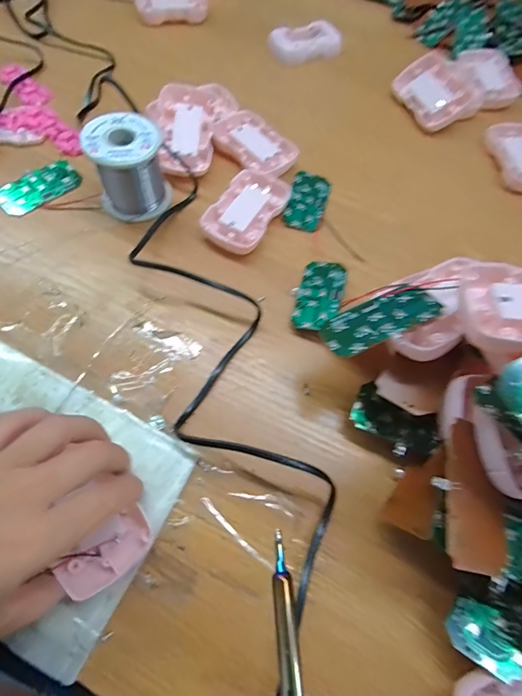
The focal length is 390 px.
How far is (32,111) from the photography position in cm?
40.7

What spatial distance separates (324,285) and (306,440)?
13.0 cm

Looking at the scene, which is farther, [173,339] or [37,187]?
[37,187]

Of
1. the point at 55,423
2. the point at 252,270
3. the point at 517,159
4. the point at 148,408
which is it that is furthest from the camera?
the point at 517,159

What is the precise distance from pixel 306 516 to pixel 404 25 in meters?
0.642

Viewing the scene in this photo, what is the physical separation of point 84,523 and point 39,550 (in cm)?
2.2

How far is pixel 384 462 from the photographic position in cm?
27.3

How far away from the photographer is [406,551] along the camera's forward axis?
0.253m

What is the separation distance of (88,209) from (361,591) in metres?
0.378

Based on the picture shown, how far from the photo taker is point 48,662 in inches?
8.49

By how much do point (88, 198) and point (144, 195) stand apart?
0.204 feet

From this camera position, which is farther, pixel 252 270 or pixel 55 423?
pixel 252 270

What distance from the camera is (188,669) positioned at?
0.220 meters

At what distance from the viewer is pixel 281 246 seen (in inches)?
14.05

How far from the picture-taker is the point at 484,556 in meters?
0.195

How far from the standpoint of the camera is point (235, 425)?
0.282 meters

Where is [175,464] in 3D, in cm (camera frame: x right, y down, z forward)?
(-5.8, 7.9, 26.2)

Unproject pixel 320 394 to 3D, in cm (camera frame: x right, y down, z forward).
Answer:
(4.5, 3.6, 29.6)

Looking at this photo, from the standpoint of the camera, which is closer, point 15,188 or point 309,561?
point 309,561

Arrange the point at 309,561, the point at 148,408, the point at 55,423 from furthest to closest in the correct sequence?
the point at 148,408 > the point at 309,561 > the point at 55,423

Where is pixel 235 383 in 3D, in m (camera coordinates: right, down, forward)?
(-0.020, 0.027, 0.295)

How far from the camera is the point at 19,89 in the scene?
422 millimetres

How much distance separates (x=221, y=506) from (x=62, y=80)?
0.485m
